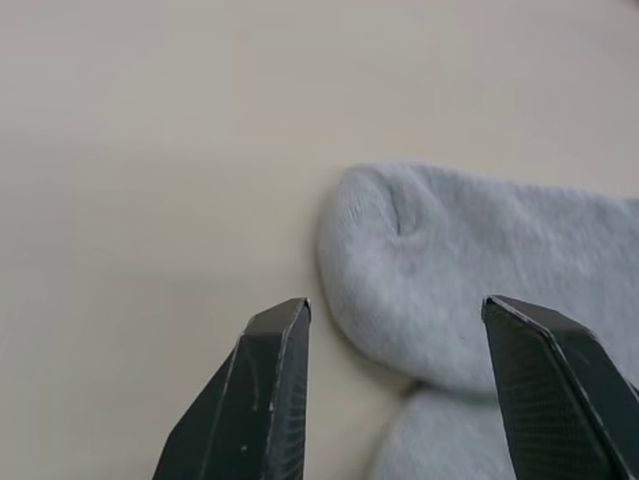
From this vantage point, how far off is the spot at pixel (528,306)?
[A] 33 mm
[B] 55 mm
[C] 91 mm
C
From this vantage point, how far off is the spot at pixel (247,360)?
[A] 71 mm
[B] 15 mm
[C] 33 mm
A
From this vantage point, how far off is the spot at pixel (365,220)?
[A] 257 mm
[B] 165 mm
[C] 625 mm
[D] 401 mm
B
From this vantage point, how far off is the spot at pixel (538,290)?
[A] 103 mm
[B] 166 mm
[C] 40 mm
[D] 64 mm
B
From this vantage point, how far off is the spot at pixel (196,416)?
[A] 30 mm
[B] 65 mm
B
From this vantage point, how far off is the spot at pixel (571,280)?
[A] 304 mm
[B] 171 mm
B
